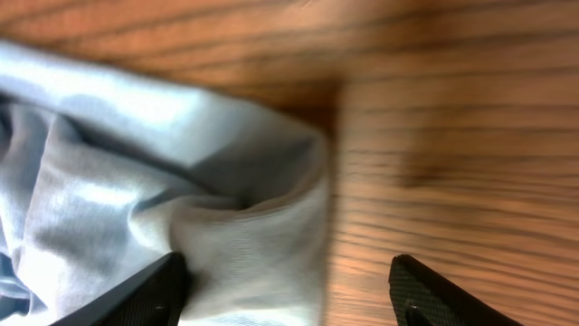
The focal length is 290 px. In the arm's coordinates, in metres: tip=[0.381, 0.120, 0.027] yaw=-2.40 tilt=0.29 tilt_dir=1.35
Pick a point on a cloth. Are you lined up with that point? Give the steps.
Cloth: pixel (154, 167)
Spot straight below the gripper: (306, 200)
Gap right in the image: about -0.061 m
Gap up in the image: about 0.013 m
Image right, in the arm's axes = (cos(yaw), sin(yaw)) = (cos(-2.40), sin(-2.40)) = (-0.737, -0.675)
Image up, in the arm's axes = (-sin(yaw), cos(yaw)) = (0.675, -0.737)
Move = gap right * image right + gap up * image up = -0.061 * (-0.737, -0.675) + 0.013 * (0.675, -0.737) = (0.054, 0.032) m
New position = tip + move = (0.381, 0.120) + (0.054, 0.032) = (0.435, 0.152) m
Length of the move = sqrt(0.054^2 + 0.032^2) = 0.063 m
Lined up (within 0.02 m)? 0.063 >= 0.02, so no
